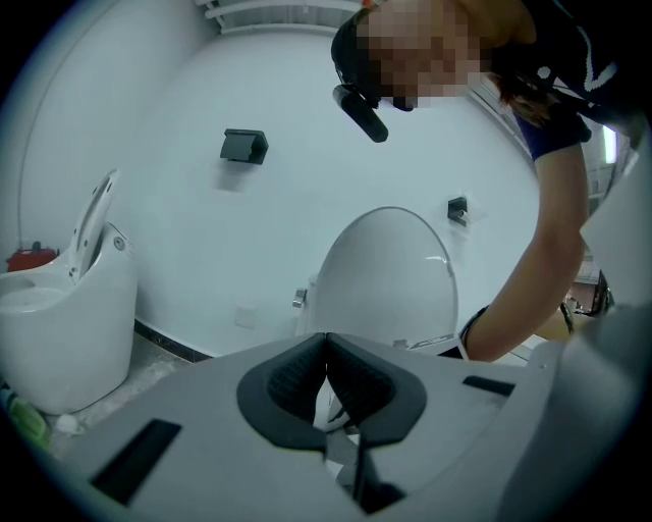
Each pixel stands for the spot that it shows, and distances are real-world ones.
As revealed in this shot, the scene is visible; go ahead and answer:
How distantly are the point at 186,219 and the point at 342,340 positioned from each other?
0.86 m

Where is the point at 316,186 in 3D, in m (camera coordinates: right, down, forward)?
(-0.044, -0.321, 0.636)

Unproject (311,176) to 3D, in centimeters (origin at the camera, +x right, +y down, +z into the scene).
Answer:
(-6.7, -36.5, 63.3)

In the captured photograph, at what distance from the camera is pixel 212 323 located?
590 millimetres

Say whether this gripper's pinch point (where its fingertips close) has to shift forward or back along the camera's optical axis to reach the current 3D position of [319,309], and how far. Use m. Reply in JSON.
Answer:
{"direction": "forward", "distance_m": 0.180}

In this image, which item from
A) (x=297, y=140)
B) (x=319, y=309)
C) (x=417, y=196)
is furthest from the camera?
(x=417, y=196)

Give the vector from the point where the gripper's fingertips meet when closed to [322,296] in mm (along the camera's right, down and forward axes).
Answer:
(-16, 19, 185)

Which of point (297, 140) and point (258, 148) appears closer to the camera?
point (258, 148)

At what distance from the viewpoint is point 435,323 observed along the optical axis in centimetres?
31.4

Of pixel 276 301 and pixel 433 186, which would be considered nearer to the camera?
pixel 276 301

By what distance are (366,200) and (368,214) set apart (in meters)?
0.37

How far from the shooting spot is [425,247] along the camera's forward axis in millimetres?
345

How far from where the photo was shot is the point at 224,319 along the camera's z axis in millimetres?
597

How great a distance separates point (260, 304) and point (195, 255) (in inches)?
15.09

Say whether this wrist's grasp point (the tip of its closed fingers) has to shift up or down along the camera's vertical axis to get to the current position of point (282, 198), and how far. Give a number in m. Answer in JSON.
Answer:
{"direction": "up", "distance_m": 0.314}

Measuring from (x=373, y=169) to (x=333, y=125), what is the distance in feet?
1.02

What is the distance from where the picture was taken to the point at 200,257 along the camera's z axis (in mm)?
582

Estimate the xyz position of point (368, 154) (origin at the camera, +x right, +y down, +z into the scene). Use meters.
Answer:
(0.207, -0.519, 0.663)

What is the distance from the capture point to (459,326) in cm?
78.3

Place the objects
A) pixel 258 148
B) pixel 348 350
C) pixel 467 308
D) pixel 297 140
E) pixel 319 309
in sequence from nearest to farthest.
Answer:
pixel 348 350 → pixel 319 309 → pixel 258 148 → pixel 297 140 → pixel 467 308

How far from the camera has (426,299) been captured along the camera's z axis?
12.79 inches

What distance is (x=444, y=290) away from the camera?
0.33 m

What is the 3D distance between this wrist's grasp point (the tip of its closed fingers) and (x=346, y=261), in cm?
21.4

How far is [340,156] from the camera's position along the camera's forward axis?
64.6 cm

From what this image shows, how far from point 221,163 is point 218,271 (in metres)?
0.51

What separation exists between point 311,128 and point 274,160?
253 millimetres

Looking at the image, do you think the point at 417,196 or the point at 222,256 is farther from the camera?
the point at 417,196
